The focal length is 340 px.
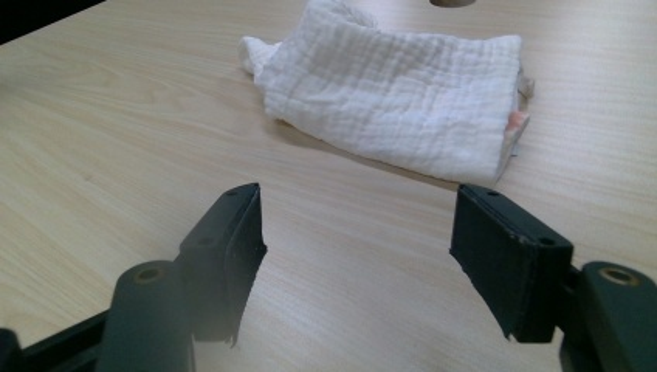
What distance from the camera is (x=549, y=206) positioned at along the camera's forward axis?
16.9cm

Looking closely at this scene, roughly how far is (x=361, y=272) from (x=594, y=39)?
11.00 inches

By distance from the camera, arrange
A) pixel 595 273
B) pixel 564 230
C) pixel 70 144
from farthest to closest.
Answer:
pixel 70 144, pixel 564 230, pixel 595 273

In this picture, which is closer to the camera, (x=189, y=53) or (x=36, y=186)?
(x=36, y=186)

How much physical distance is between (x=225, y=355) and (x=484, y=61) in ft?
0.72

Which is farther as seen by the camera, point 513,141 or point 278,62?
point 278,62

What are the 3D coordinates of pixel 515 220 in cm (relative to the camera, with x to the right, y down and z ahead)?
(4.2, 0.8, 7.5)

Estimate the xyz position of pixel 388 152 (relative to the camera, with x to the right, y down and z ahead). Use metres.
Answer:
(0.036, -0.020, 0.203)

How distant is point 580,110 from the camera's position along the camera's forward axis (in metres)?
0.22

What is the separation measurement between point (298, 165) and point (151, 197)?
9.6 cm

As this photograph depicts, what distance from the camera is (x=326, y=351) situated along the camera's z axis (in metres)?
0.14

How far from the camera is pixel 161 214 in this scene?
0.663 ft

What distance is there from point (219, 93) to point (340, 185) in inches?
6.27

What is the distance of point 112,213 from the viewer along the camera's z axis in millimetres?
209

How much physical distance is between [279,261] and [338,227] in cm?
3.5

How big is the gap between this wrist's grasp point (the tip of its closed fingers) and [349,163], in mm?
100

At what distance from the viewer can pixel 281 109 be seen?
0.23 meters

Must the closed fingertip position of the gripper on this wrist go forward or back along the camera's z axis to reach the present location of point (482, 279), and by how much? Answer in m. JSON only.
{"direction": "back", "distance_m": 0.030}

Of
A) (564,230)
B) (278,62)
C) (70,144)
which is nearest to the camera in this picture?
(564,230)

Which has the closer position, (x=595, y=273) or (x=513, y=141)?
(x=595, y=273)

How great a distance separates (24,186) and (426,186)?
0.28 meters

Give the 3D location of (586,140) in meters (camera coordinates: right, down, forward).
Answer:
(0.152, -0.027, 0.197)

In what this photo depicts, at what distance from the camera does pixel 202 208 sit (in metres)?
0.20

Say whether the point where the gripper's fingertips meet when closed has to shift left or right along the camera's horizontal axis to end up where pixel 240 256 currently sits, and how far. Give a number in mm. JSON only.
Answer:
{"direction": "left", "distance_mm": 29}

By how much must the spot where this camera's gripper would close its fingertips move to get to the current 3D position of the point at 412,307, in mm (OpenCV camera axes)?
(28, 46, 32)

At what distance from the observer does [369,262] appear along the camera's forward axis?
16.2cm

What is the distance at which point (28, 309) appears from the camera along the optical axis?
0.17m
